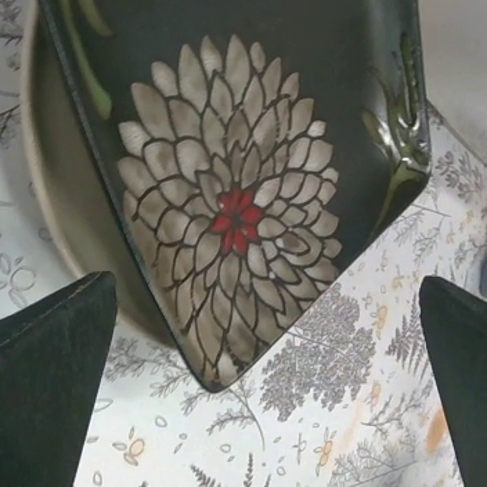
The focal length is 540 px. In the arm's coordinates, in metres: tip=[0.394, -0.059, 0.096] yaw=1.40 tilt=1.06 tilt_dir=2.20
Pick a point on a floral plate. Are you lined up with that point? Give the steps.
Floral plate: pixel (231, 22)
Spot straight below the gripper: (156, 257)
Gap right in the picture: about 0.045 m
Gap up in the picture: about 0.080 m
Picture right, in the arm's axes = (cos(yaw), sin(yaw)) = (cos(1.40), sin(1.40)) = (0.170, 0.985)
Picture up, in the arm's axes = (-sin(yaw), cos(yaw)) = (-0.985, 0.170)
Move = gap right * picture right + gap up * picture up = 0.045 * (0.170, 0.985) + 0.080 * (-0.985, 0.170) = (-0.071, 0.058) m
Goal = tip + move = (0.394, -0.059) + (-0.071, 0.058) = (0.323, -0.001) m
Distance to move = sqrt((-0.071)^2 + 0.058^2) = 0.092 m
Lined up (within 0.02 m)? 0.092 >= 0.02, so no
